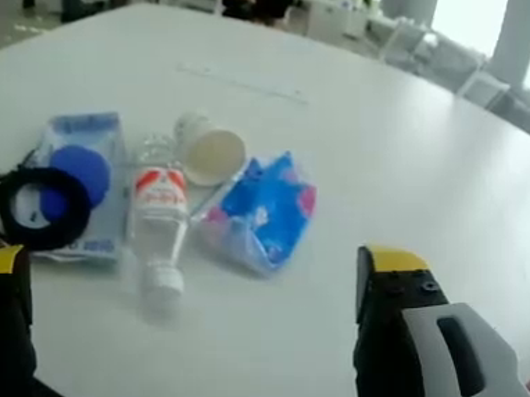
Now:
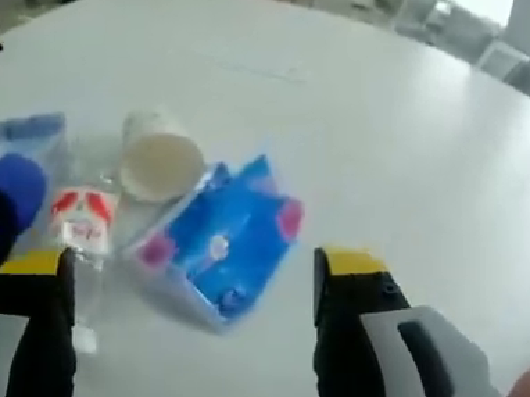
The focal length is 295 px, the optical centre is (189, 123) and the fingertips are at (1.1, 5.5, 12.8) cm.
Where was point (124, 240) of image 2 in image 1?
[190, 210]
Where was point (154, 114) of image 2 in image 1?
[203, 117]
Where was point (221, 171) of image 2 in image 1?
[253, 165]
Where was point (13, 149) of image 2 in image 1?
[72, 141]
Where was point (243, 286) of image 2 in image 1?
[280, 245]
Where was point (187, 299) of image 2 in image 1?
[245, 252]
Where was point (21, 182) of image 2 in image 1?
[85, 168]
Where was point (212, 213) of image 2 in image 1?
[254, 193]
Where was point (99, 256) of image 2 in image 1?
[183, 216]
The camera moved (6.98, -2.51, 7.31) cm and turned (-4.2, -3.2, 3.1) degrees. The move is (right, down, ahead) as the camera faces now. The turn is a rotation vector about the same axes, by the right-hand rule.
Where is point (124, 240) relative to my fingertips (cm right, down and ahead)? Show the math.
In image 1: (190, 210)
Lens distortion: small
Without the rotation = (190, 210) rotated by (4.2, 3.2, -3.1) degrees = (210, 186)
Parallax in x = 210 - 124 = 86 px
Pixels from centre = 210 - 189 = 21 px
Depth = (focal length * move right - pixels from centre * move ahead) / parallax = (295 * 6.98 - 21 * 7.31) / 86 = (2059.1 - 153.51) / 86 = 1905.59 / 86 = 22.2 cm
Right of the camera ~ -5.3 cm
Down from the camera ~ 9.6 cm
From the fingertips = (right, down, depth) - fingertips = (-5.3, 9.6, 22.2) - (1.1, 5.5, 12.8) = (-6.4, 4.1, 9.4) cm
Between the fingers? no
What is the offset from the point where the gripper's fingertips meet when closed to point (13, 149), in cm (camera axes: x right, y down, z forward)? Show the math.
In image 1: (72, 141)
Lens distortion: too large to triangulate
Estimated depth ~ 29.2 cm
Right of the camera ~ -20.1 cm
Down from the camera ~ 3.0 cm
From the fingertips = (right, down, depth) - fingertips = (-20.1, 3.0, 29.2) - (1.1, 5.5, 12.8) = (-21.2, -2.5, 16.4) cm
Between the fingers? no
